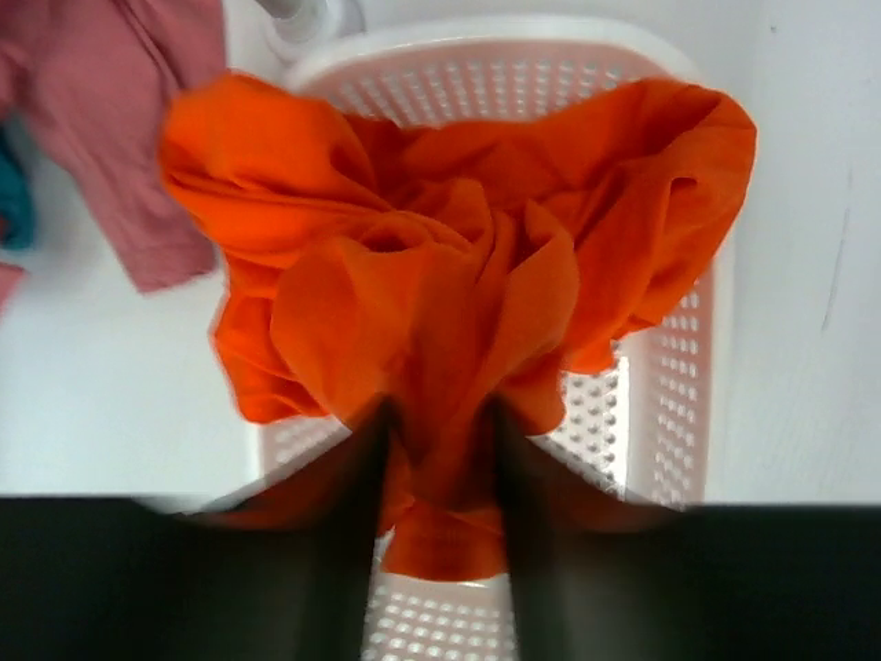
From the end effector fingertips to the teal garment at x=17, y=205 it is 16.1 inches.
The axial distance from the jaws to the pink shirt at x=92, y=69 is 10.6 inches.
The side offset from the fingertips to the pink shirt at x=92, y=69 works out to 9.0 inches to the left.
